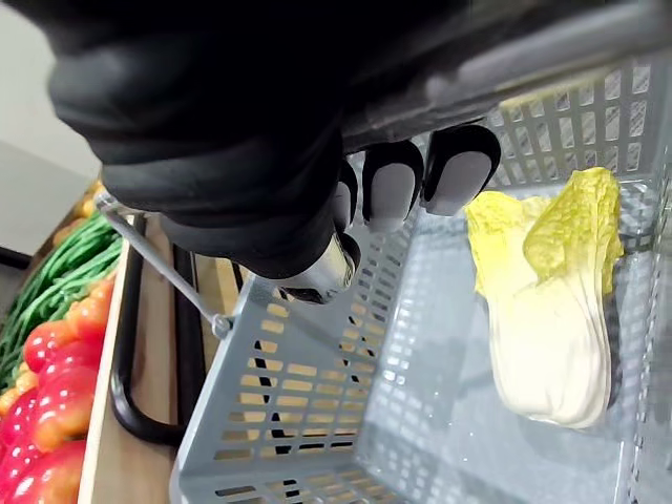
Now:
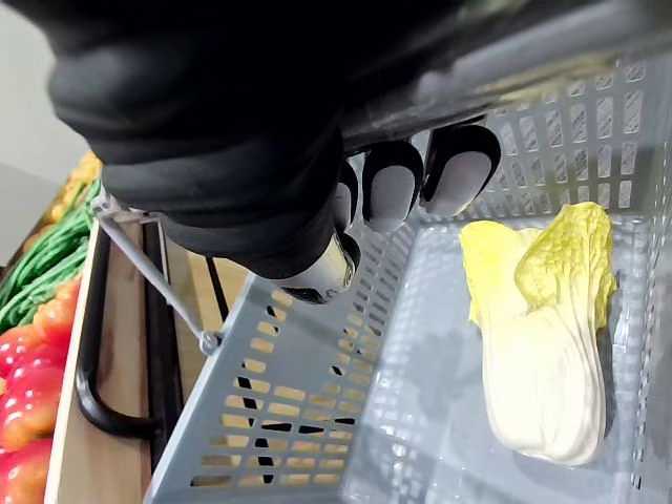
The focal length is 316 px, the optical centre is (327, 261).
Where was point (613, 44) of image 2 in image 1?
on the gripper
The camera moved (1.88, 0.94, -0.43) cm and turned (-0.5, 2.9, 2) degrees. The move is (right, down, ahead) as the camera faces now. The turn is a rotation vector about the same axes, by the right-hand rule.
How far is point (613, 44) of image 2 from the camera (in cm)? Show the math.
In image 1: it moves with the camera, so can't triangulate
Depth ≈ 4.7 cm
